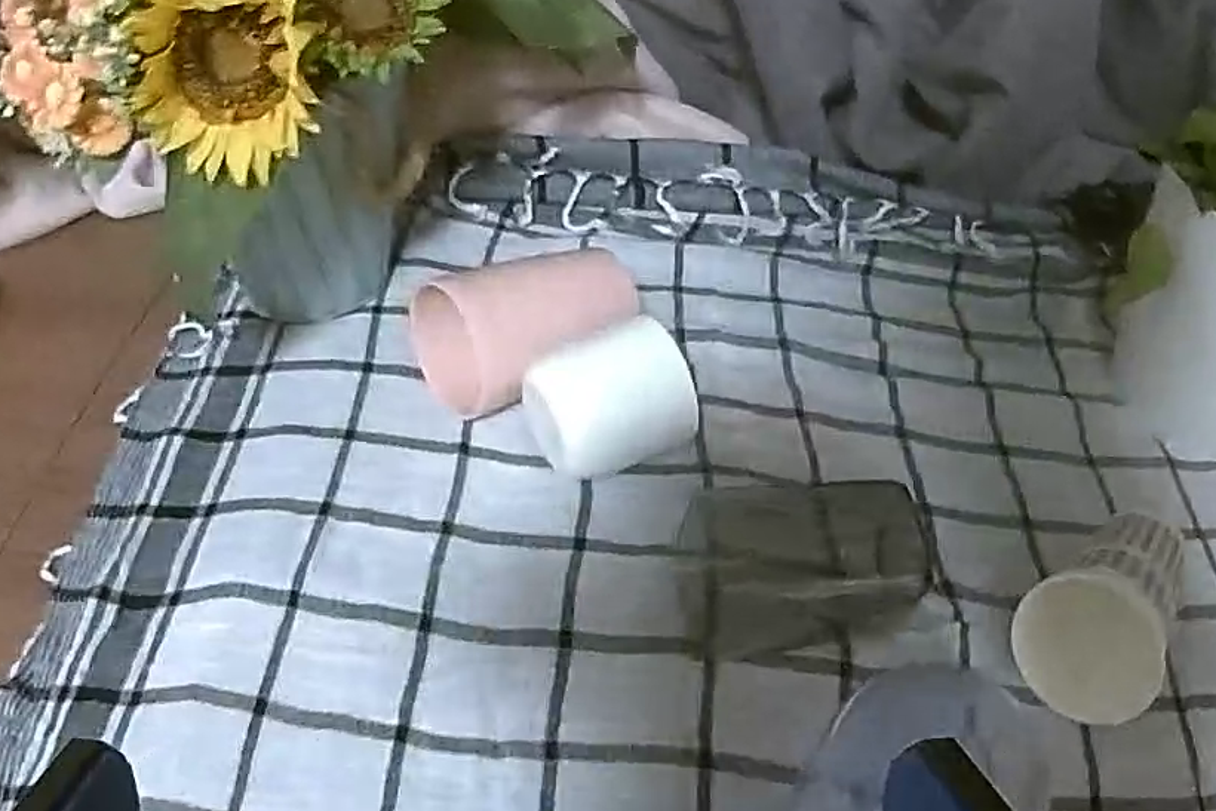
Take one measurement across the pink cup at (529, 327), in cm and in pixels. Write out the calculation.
Physical size ≈ 12.0 cm
Endpoints: (416, 359), (637, 298)
Size in the image = sqrt((637 - 416)^2 + (359 - 298)^2) = 229 px
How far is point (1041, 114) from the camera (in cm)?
46.2
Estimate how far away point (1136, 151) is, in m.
0.532
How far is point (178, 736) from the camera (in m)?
0.350
